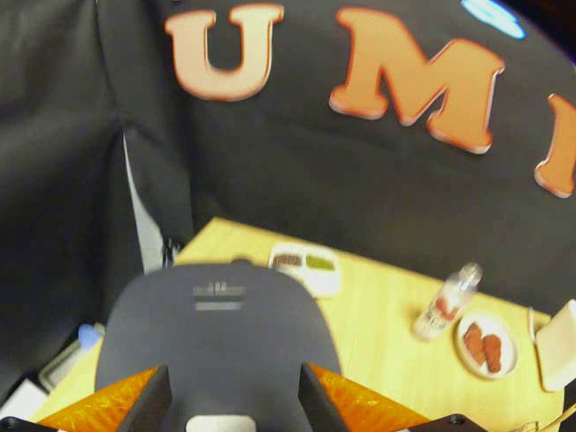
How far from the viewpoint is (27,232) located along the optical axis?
1.639ft

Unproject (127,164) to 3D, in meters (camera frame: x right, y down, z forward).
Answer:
(-0.583, -0.242, 0.909)

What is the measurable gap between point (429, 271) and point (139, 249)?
1.191 metres

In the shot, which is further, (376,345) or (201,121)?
(201,121)

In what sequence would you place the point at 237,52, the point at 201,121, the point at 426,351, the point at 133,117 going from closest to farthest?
the point at 426,351
the point at 237,52
the point at 201,121
the point at 133,117

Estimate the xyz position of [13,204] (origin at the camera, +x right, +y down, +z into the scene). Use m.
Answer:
(-0.650, -0.069, 0.435)

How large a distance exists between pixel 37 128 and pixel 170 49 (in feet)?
1.429

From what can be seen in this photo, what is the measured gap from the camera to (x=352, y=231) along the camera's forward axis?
0.708 m

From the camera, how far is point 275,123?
616mm

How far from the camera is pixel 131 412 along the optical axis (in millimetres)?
73

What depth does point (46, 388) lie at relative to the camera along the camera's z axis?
55.3 cm

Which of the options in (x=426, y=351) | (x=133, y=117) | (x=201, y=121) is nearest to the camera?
(x=426, y=351)

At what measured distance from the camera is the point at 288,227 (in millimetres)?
752

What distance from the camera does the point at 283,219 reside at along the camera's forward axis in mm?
743

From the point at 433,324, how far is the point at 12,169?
0.987 meters

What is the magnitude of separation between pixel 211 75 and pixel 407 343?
79.1cm

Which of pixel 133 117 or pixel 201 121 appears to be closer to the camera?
pixel 201 121

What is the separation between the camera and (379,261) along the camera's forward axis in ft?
2.405

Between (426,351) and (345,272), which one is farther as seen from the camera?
(345,272)

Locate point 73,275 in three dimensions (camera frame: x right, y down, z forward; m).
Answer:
(-0.733, 0.212, 0.734)

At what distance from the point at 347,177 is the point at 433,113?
10.62 inches

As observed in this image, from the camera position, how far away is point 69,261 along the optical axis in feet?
2.315

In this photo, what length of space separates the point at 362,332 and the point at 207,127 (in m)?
0.646
